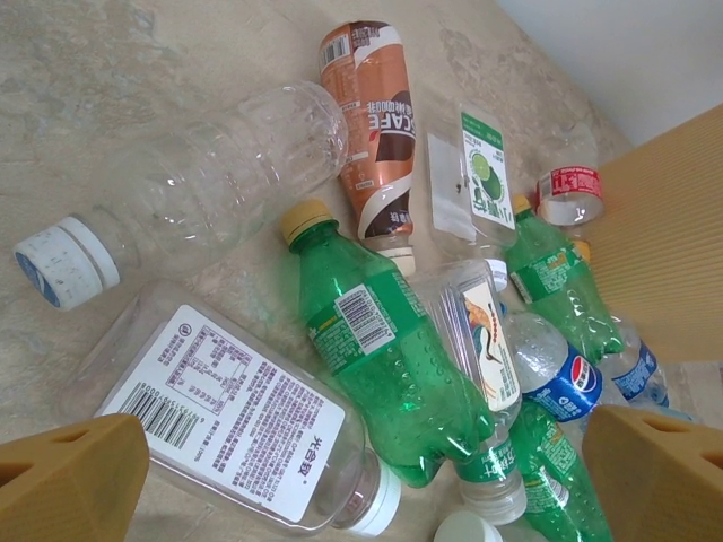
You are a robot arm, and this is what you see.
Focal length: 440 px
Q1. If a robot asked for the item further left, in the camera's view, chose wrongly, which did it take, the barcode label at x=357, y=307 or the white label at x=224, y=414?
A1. The barcode label

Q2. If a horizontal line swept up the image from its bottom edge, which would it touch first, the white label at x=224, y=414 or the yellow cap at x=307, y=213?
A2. The white label

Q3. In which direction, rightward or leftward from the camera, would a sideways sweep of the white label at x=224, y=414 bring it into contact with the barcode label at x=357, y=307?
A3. Rightward

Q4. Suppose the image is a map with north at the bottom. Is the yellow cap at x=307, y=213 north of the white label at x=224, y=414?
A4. No

